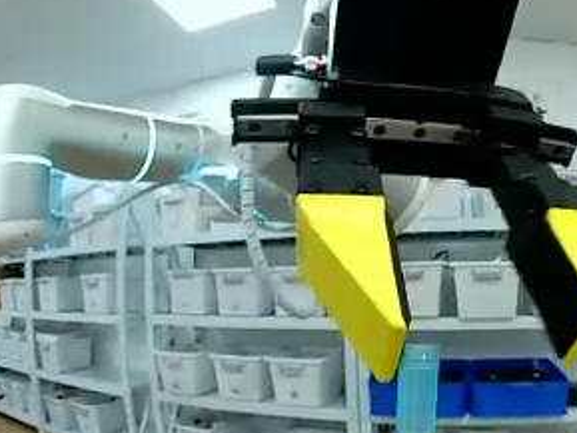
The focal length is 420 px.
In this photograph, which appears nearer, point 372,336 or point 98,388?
point 372,336

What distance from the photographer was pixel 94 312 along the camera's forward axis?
239.7 cm

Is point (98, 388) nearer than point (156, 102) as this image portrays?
Yes

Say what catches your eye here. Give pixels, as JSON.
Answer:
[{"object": "test tube", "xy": [416, 406]}]

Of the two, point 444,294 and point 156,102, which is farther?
point 156,102

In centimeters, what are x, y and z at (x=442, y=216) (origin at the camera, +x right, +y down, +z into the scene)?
(64.5, -0.9, 170.4)

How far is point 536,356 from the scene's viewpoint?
6.127ft

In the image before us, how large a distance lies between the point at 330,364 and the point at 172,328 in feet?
4.318

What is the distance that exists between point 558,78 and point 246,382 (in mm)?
2444

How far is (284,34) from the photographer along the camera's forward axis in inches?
99.63

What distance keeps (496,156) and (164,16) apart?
2643 mm

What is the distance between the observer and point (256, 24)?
2433 millimetres

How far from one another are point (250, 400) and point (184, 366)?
395 mm

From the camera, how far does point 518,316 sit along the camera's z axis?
4.918ft

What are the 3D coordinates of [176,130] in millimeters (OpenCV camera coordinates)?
(-171, -129, 608)

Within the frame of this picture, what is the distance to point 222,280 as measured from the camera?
6.958 ft

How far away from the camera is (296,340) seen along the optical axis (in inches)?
93.52

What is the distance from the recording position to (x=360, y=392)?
1.693 meters
